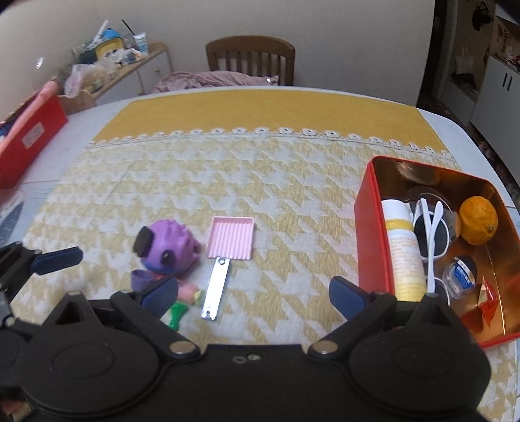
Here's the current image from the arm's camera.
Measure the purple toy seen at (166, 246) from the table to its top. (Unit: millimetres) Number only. 50
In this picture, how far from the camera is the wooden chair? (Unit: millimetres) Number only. 898
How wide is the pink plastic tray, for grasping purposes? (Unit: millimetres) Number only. 42
